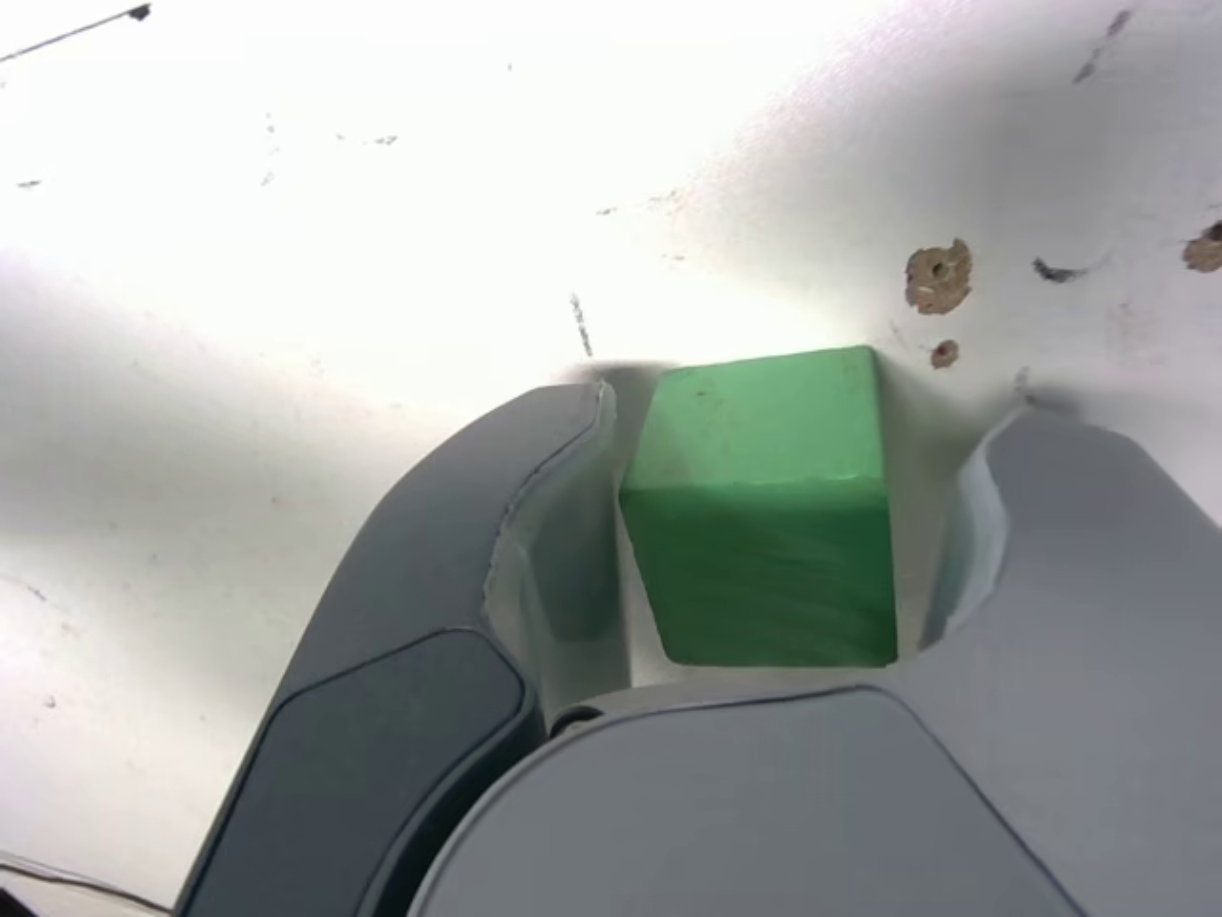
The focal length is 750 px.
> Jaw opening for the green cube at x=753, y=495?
3.9 centimeters.
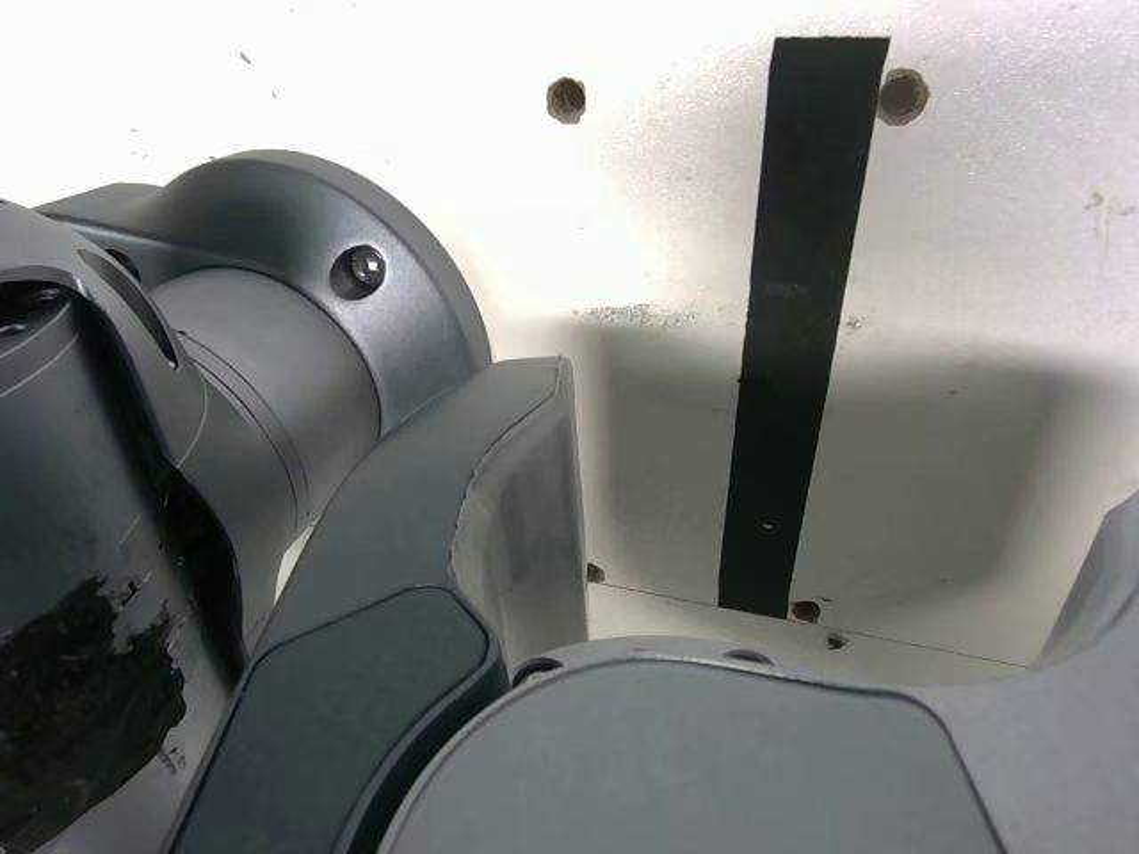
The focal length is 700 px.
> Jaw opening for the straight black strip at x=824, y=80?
2.0 centimeters.
